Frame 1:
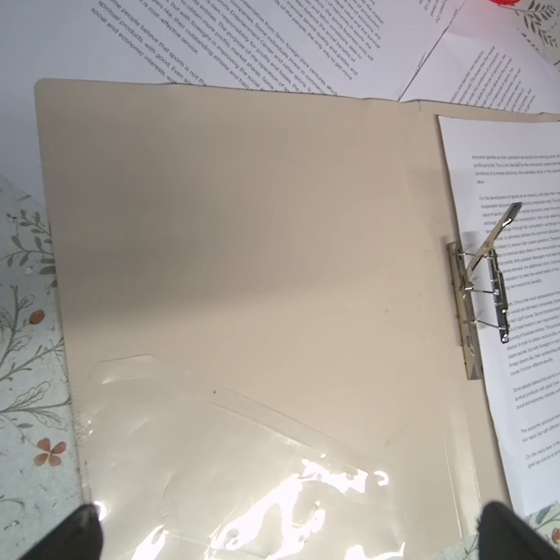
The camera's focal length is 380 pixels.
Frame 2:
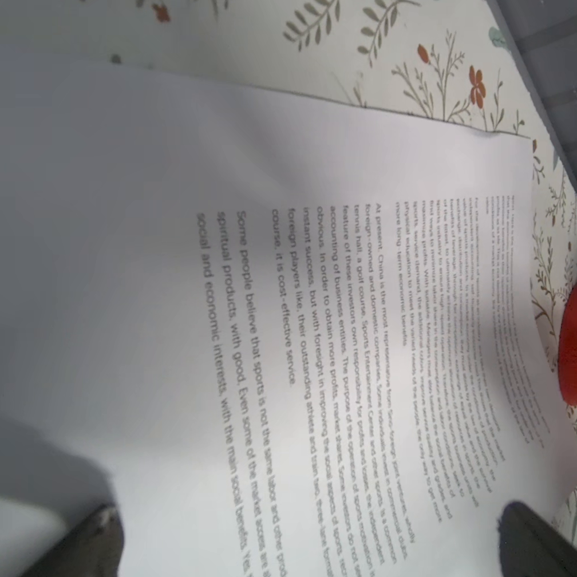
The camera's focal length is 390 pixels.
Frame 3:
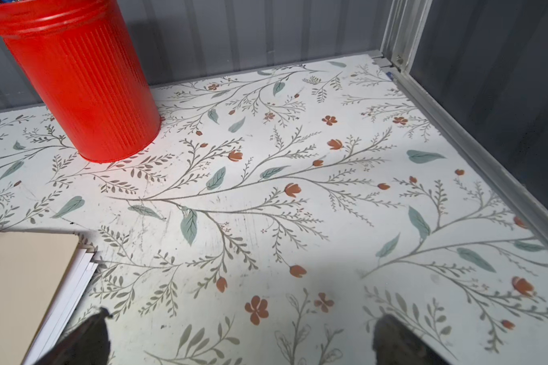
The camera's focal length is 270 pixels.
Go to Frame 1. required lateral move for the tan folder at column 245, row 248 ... Left.
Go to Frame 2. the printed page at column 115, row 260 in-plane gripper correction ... Left 1.8 inches / up 2.2 inches.
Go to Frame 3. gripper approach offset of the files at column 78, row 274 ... 4.0 inches.
